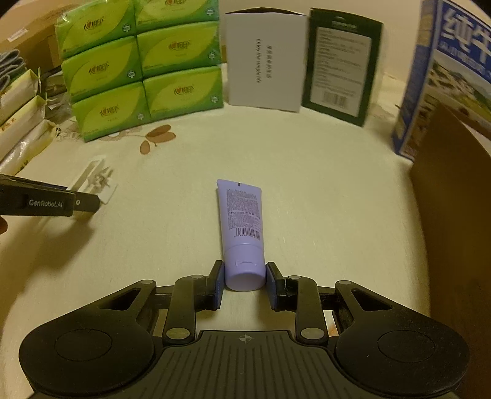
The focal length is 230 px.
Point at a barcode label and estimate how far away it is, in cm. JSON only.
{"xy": [241, 232], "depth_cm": 15.1}
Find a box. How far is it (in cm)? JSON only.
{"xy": [188, 46], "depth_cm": 28.4}
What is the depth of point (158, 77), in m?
0.304
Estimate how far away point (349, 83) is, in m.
0.317
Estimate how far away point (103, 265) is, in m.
0.169
